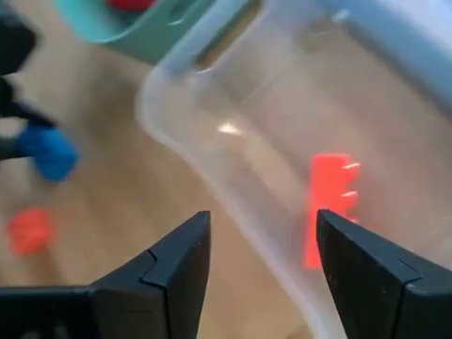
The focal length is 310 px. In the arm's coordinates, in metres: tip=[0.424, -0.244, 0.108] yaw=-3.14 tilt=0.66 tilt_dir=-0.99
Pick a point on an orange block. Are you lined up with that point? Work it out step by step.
Orange block: at (30, 231)
Going straight down, the gripper lands at: (317, 224)
Error right in the picture ≈ -0.255 m
Error up in the picture ≈ -0.008 m
Picture right, in the arm's axes = (cos(yaw), sin(yaw)) = (cos(-3.14), sin(-3.14)) = (-1.000, -0.002)
Picture up, in the arm's axes = (-sin(yaw), cos(yaw)) = (0.002, -1.000)
Move = error right * picture right + error up * picture up = -0.255 * (-1.000, -0.002) + (-0.008) * (0.002, -1.000) = (0.255, 0.009) m
Target = tip + move = (0.424, -0.244) + (0.255, 0.009) = (0.679, -0.235) m
Distance to move = sqrt(0.255^2 + 0.009^2) = 0.255 m
Lined up (within 0.02 m)? 0.255 >= 0.02, so no
